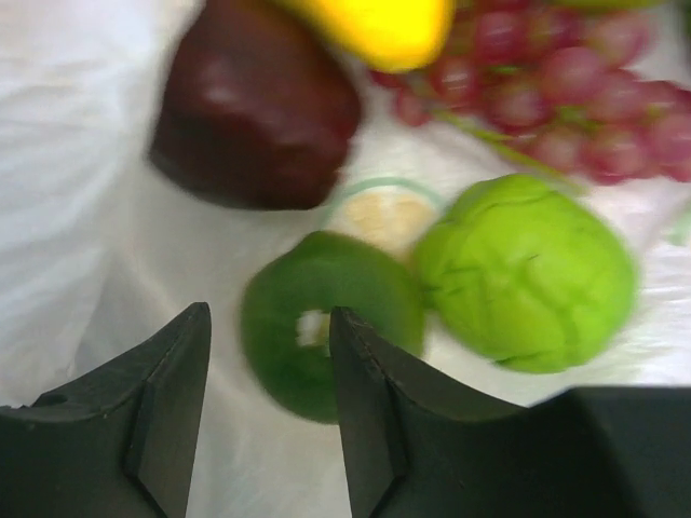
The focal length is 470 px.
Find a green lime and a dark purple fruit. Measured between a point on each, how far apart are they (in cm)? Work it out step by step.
Green lime: at (321, 323), depth ≈ 16.5 cm
Dark purple fruit: at (256, 103), depth ≈ 14.7 cm
Difference across the image ≈ 7.5 cm
Depth difference = 16.5 - 14.7 = 1.8 cm
Total distance = √(difference across the image² + depth difference²) = √(7.5² + 1.8²) = 7.7 cm
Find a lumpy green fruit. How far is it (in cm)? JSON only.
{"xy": [526, 270], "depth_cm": 14.6}
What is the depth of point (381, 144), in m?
0.201
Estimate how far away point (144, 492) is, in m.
0.076
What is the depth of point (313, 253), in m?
0.173
